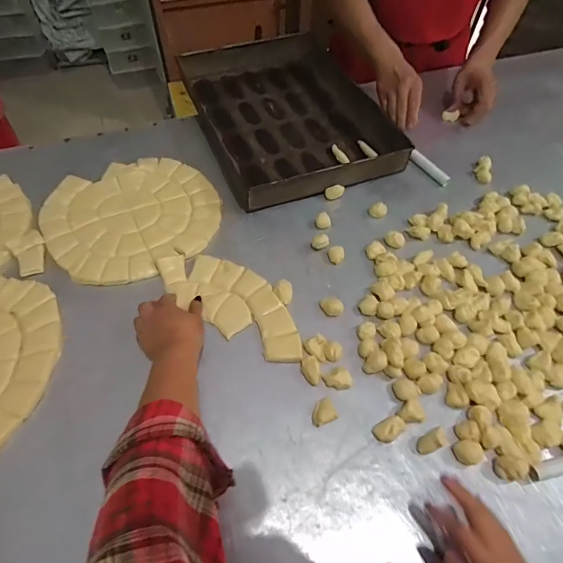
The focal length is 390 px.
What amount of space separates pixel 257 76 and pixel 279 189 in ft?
1.596

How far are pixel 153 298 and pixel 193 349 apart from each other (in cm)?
16.2

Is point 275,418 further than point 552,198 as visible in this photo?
No

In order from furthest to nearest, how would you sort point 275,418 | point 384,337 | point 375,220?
point 375,220
point 384,337
point 275,418

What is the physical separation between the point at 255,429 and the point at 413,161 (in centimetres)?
62.2

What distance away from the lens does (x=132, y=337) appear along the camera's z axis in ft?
1.862

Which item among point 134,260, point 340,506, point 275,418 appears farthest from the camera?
point 134,260

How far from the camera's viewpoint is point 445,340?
1.917 ft

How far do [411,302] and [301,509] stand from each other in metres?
0.337

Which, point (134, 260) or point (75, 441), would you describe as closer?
point (75, 441)

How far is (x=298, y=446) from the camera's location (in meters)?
0.509

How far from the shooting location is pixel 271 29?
6.605ft

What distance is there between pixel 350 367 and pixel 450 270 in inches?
10.01

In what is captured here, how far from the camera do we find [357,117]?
86.3 centimetres

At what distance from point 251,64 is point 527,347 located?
99.1 cm

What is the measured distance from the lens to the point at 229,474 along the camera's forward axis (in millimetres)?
358

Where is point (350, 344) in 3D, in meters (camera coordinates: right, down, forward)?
(0.108, 0.100, 0.611)

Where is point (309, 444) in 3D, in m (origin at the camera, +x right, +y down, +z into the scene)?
(0.037, 0.214, 0.510)

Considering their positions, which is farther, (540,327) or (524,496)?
(540,327)

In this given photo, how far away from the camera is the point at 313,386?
0.550m

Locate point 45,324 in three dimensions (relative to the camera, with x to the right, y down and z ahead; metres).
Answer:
(-0.360, 0.065, 0.592)

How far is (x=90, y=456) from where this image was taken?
488mm

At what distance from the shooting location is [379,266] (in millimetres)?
665
